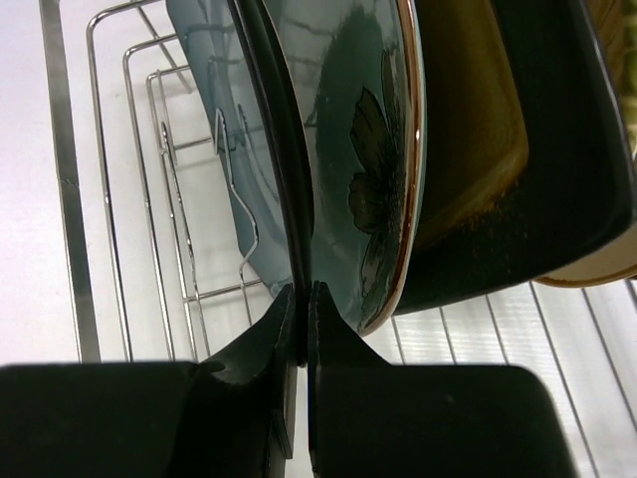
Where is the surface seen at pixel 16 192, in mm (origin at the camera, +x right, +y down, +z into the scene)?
(-241, -39, 308)

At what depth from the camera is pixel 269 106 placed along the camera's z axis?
113 millimetres

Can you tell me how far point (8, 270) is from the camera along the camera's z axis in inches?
11.63

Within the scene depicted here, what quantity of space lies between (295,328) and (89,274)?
0.247 meters

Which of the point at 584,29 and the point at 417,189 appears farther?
the point at 417,189

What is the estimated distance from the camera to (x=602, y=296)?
0.864 ft

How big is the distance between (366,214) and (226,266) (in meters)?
0.152

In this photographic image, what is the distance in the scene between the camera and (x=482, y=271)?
0.104m

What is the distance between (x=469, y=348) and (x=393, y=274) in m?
0.177

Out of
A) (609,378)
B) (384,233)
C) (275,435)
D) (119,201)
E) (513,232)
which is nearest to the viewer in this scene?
(275,435)

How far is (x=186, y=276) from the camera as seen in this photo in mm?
285

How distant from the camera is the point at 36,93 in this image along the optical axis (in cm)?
32.5

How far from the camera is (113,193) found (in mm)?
302

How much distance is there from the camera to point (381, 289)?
5.17 inches

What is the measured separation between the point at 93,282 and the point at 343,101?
235 millimetres

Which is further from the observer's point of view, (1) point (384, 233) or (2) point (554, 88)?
(1) point (384, 233)

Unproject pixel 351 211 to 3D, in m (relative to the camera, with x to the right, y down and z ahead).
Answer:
(0.014, -0.013, 0.175)

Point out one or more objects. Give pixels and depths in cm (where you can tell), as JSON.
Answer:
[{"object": "flower-painted teal round plate", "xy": [367, 149], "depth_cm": 15.1}, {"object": "silver wire dish rack", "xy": [70, 199]}, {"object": "glossy teal square plate", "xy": [214, 110], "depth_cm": 21.1}]
